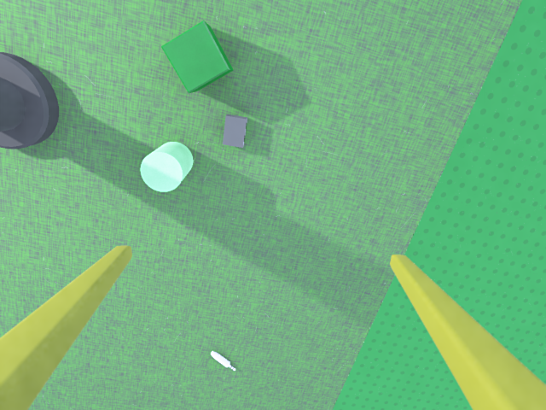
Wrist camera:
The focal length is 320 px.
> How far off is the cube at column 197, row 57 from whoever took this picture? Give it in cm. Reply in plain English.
About 27.8 cm.
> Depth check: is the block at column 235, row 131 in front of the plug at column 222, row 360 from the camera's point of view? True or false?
true
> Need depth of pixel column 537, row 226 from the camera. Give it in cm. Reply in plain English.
Looks like 118.6 cm.
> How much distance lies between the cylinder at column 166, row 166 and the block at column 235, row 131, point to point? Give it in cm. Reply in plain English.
Estimated: 7.7 cm.
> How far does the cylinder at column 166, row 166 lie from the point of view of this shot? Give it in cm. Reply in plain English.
That's 30.4 cm.
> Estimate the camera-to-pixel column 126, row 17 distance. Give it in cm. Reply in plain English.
30.2 cm.
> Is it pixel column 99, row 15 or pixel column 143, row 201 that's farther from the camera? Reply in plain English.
Looks like pixel column 143, row 201.
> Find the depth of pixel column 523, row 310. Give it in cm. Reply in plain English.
Close to 132.8 cm.
